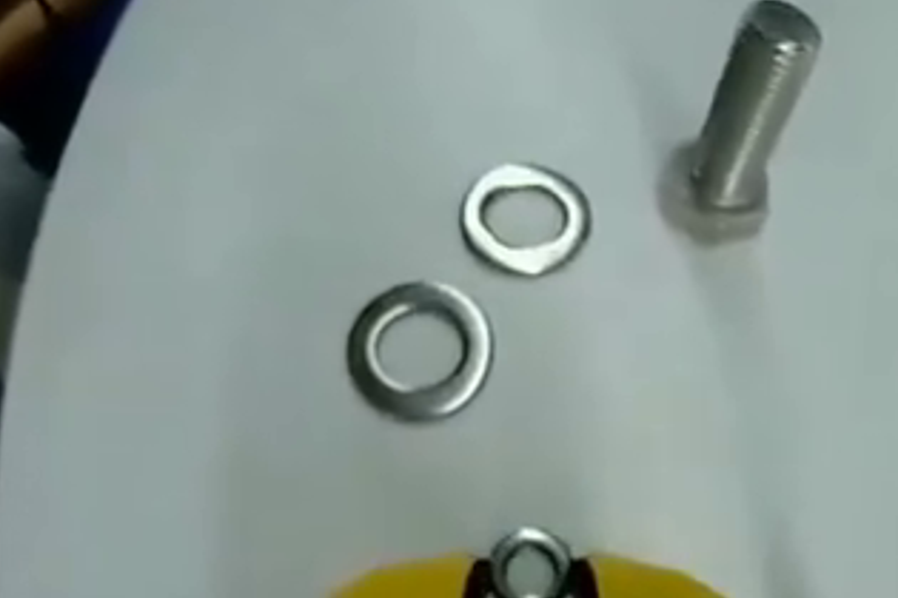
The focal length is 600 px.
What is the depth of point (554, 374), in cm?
14.6
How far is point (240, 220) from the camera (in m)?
0.17
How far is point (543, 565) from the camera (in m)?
0.12
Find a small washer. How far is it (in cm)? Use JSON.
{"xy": [551, 254], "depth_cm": 16.1}
